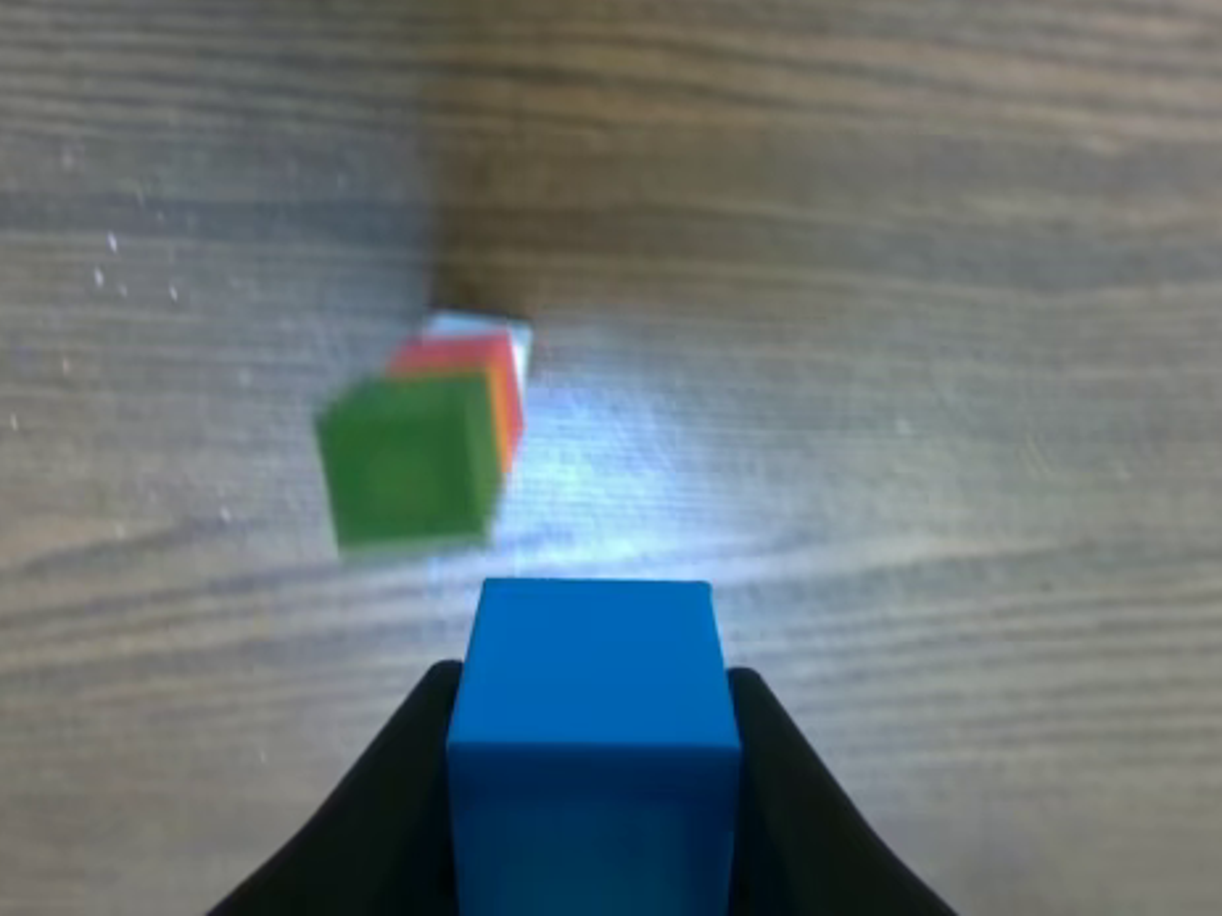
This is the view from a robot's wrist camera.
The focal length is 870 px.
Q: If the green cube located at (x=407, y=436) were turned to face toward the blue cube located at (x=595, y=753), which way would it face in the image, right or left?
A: Right
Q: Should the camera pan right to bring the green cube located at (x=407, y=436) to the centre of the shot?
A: No
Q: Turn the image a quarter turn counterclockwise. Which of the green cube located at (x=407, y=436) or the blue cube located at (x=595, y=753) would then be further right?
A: The blue cube
